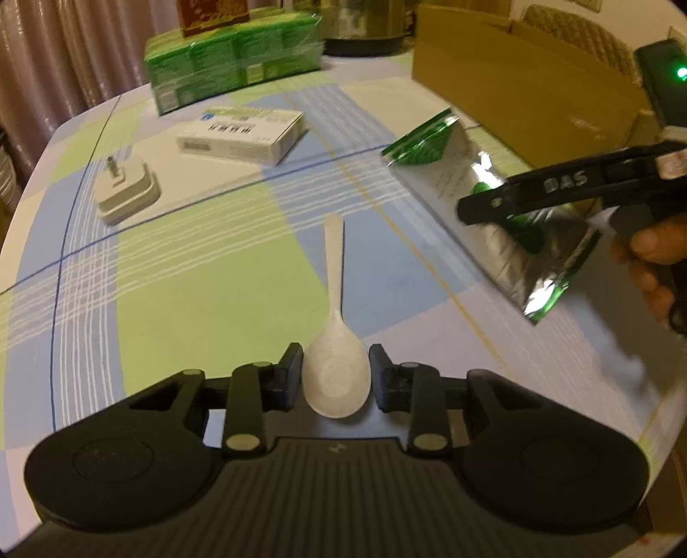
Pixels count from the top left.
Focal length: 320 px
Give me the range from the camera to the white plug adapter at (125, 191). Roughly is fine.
23 centimeters
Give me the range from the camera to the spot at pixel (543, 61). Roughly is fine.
21 centimeters
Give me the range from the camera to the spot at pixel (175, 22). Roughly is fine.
89 centimeters
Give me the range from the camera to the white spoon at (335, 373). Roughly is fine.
15 centimeters
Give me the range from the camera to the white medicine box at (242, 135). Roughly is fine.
27 centimeters
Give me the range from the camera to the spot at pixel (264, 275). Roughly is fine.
21 centimeters
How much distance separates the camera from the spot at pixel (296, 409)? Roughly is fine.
15 centimeters
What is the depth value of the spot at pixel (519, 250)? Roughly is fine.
19 centimeters
